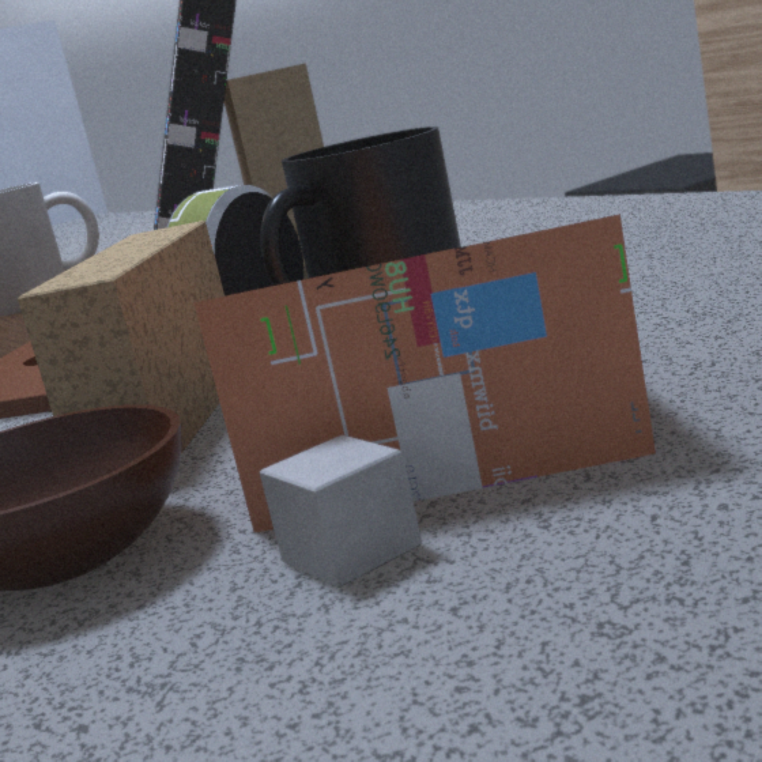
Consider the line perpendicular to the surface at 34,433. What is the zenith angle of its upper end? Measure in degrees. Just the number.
80

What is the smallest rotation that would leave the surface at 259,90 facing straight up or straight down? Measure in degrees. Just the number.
90

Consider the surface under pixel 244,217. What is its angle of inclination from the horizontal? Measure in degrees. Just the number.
90

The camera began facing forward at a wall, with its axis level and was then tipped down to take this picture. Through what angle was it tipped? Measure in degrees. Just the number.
16

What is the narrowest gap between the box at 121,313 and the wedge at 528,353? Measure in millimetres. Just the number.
31

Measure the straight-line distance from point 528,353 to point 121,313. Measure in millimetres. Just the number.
157

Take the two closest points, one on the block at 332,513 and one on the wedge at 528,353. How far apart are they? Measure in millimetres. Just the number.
10

